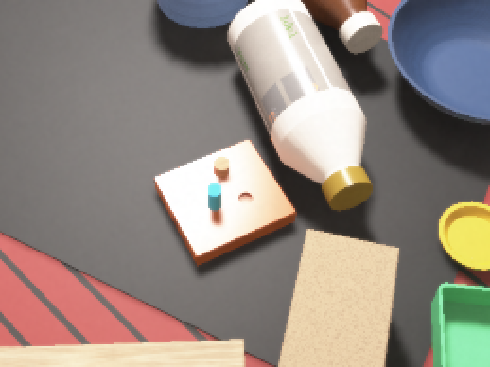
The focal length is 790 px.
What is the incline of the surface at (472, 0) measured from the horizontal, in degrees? 55
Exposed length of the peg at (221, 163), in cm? 0.9
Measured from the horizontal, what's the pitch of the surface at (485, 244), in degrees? 0
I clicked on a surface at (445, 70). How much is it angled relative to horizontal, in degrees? 0
